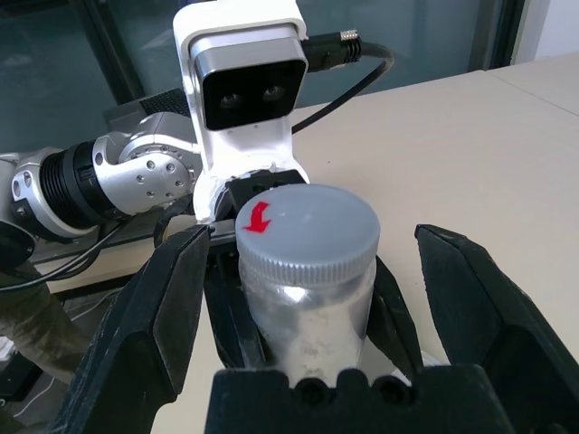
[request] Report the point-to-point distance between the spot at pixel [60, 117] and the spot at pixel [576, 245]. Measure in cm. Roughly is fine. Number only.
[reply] 113
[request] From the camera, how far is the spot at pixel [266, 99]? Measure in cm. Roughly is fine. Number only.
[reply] 16
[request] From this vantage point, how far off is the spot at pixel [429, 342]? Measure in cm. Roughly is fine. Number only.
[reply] 27
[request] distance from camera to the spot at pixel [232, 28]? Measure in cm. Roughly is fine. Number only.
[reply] 14
